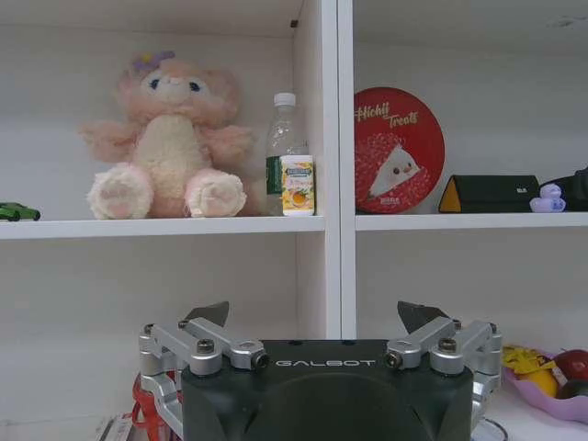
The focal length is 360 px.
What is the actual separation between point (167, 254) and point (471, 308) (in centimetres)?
60.2

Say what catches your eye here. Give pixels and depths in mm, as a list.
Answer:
- tiny green toy car (16,211): 457 mm

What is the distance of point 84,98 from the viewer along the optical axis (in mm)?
609

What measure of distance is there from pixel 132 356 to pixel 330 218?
454mm

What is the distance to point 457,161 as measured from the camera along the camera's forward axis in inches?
28.15

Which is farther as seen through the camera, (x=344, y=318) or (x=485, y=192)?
(x=485, y=192)

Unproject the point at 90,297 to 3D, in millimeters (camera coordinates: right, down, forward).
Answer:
(-355, 124, 622)

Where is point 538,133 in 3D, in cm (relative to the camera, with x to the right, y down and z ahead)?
(50.3, -19.0, 73.8)

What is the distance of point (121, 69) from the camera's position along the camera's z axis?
0.616 metres

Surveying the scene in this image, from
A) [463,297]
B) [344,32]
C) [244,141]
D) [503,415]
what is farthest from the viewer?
[463,297]

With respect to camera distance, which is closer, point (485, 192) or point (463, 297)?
point (485, 192)

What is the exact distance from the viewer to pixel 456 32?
0.640 metres

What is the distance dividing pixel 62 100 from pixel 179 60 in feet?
0.751

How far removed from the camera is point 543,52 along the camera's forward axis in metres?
0.724

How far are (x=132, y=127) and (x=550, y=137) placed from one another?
0.801 metres

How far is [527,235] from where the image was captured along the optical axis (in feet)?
2.421

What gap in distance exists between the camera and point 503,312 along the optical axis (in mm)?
739

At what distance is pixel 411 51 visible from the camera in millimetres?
689
